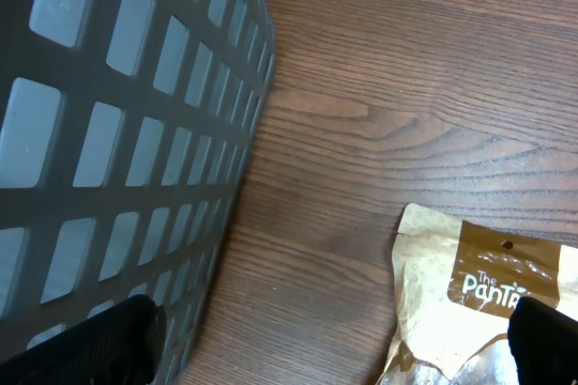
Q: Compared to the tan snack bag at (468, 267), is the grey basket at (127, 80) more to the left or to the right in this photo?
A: left
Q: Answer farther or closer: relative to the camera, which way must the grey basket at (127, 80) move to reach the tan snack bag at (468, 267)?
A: farther
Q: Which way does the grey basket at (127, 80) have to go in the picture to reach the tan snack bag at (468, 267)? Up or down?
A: down
